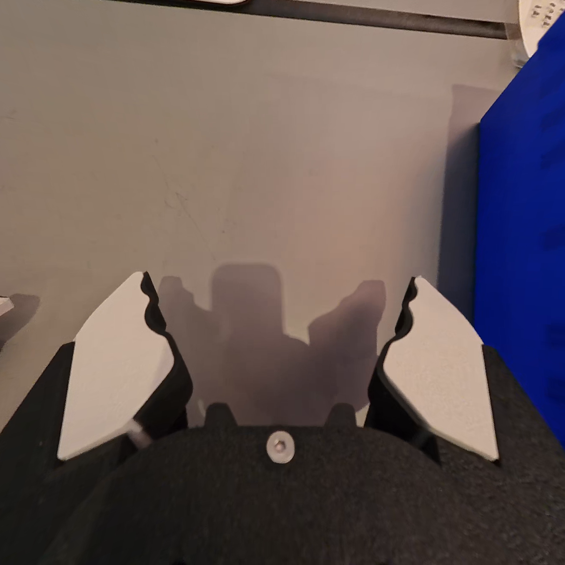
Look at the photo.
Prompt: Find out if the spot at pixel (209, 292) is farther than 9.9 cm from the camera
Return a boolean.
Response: True

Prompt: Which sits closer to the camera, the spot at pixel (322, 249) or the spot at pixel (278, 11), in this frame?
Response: The spot at pixel (322, 249).

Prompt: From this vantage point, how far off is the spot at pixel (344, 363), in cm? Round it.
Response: Roughly 16 cm.

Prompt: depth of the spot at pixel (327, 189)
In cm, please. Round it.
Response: Roughly 18 cm.

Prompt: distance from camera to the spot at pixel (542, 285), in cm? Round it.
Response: Roughly 12 cm.

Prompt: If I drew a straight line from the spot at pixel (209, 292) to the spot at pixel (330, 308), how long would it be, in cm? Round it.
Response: Roughly 8 cm.

